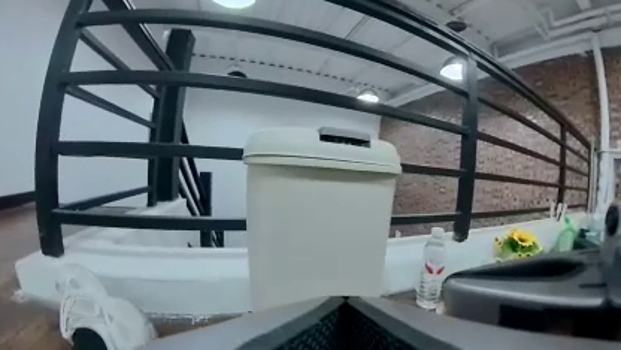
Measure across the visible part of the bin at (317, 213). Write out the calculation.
True size ~ 18.1 cm
Opposite edges: (246, 220), (391, 214)
Size in the image = sqrt((391 - 246)**2 + (220 - 214)**2) = 145 px
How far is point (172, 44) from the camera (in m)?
1.23
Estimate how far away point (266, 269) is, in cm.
24.7
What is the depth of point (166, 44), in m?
1.22
